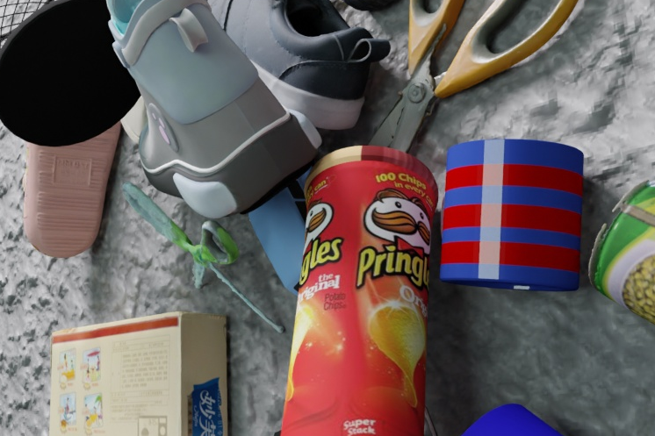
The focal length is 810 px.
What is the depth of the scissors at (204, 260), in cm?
62.8
